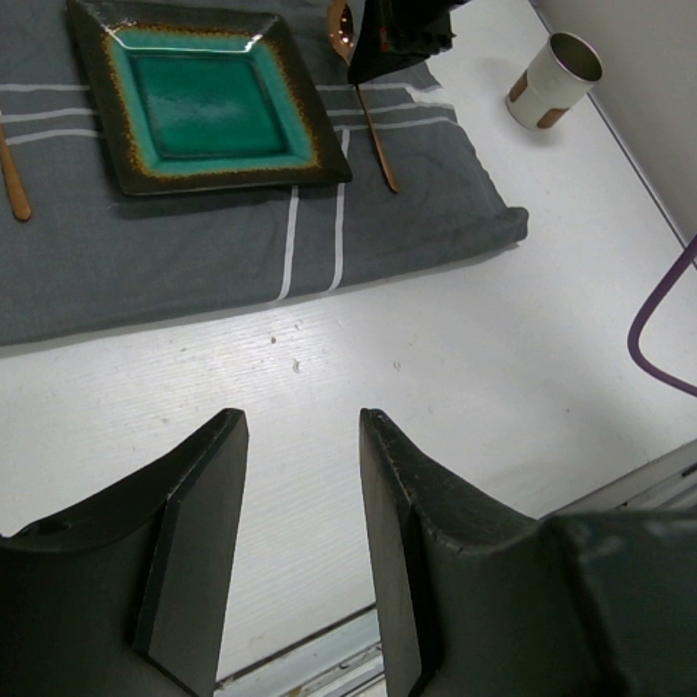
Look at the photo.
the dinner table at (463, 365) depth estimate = 507 millimeters
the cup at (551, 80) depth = 629 millimeters
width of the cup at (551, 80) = 69 millimeters
